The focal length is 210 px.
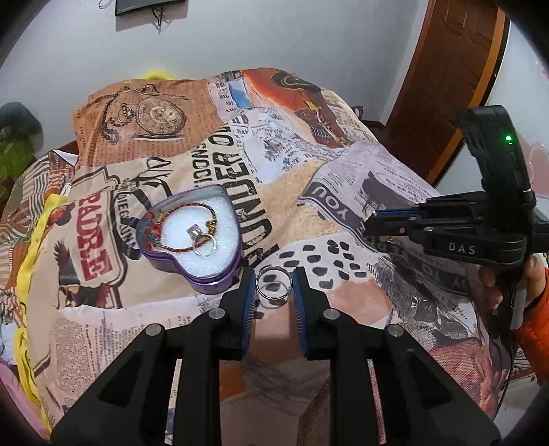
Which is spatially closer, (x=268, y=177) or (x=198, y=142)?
(x=268, y=177)

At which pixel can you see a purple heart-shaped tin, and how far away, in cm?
(219, 274), 15.6 cm

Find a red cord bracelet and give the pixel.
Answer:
[178, 213]

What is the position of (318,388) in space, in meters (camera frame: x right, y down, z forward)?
(0.026, 0.100, 0.095)

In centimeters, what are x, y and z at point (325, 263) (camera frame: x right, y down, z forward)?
(3.9, 3.3, 15.9)

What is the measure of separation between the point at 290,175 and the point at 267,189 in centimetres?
3.2

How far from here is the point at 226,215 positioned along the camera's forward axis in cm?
19.2

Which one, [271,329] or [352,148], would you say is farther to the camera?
[352,148]

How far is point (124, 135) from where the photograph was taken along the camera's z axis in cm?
33.1

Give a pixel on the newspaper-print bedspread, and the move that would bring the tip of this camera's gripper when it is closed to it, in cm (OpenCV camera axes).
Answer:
[343,178], offset (8.0, -8.5, 10.6)

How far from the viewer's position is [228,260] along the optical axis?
163 mm

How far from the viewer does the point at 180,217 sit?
19.0 centimetres

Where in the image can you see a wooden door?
[446,69]

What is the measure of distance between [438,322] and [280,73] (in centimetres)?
74.6

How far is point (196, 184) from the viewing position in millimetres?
239

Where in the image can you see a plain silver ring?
(274, 281)

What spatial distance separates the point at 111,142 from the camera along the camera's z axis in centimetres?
31.6

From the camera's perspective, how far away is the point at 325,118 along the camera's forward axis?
1.637 ft

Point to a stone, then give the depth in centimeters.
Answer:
(195, 231), 17.9 centimeters

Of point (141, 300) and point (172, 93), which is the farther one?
point (172, 93)

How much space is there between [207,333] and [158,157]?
0.40 metres

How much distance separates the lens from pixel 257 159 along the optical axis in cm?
28.1

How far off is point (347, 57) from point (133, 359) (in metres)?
1.85
